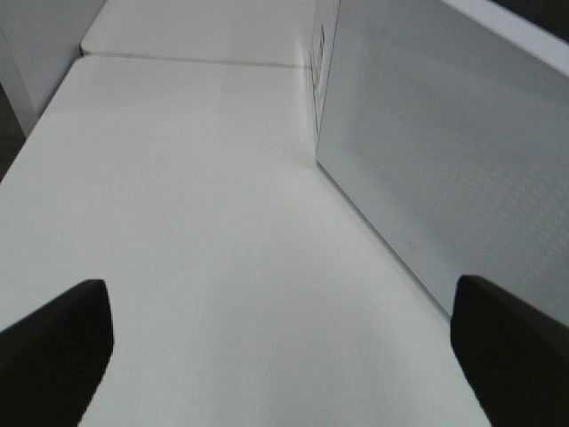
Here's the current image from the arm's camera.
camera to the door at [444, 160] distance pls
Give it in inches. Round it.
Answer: 14 inches.
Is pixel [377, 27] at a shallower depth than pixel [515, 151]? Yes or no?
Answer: No.
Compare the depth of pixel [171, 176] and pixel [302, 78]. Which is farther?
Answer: Pixel [302, 78].
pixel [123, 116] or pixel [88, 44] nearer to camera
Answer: Pixel [123, 116].
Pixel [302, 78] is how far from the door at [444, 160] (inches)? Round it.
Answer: 14 inches.
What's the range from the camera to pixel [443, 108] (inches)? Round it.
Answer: 13 inches.
